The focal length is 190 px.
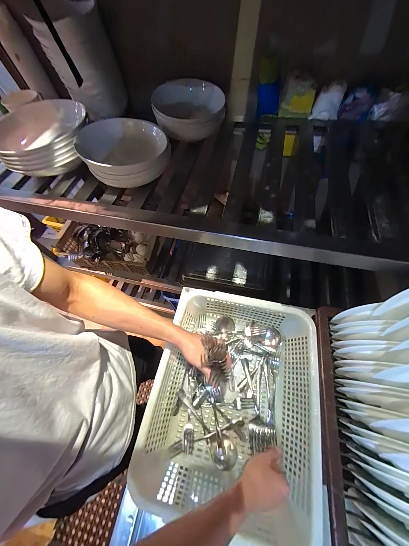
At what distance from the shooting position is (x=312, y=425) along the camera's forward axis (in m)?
0.388

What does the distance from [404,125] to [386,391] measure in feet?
2.310

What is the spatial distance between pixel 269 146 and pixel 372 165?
0.351m

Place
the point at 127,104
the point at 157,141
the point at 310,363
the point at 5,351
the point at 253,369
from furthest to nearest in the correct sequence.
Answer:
1. the point at 127,104
2. the point at 253,369
3. the point at 157,141
4. the point at 310,363
5. the point at 5,351

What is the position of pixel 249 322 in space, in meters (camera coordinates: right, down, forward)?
(0.136, 0.148, 0.571)

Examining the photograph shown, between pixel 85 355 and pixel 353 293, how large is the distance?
84.7 cm

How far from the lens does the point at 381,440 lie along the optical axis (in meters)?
0.322

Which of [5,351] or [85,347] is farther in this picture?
[85,347]

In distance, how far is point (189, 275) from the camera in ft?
2.579

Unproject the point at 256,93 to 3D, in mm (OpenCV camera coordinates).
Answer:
(153, -530, 562)

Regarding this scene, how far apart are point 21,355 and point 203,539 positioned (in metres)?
0.333

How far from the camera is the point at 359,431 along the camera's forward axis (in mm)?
356

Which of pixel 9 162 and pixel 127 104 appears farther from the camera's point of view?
pixel 127 104

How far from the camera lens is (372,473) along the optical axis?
32.9 centimetres

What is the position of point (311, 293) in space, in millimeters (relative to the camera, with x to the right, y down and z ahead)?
(440, 86, 783)

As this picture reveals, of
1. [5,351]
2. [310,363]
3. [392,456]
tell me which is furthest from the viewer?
[310,363]

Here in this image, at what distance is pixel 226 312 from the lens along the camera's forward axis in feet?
1.882

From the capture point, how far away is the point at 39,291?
0.934 feet

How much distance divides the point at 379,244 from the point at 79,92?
0.888m

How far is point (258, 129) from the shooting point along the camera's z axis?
630 millimetres

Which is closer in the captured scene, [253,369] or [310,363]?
[310,363]

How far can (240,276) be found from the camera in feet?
2.520

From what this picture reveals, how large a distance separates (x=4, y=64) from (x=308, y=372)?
1.373 m
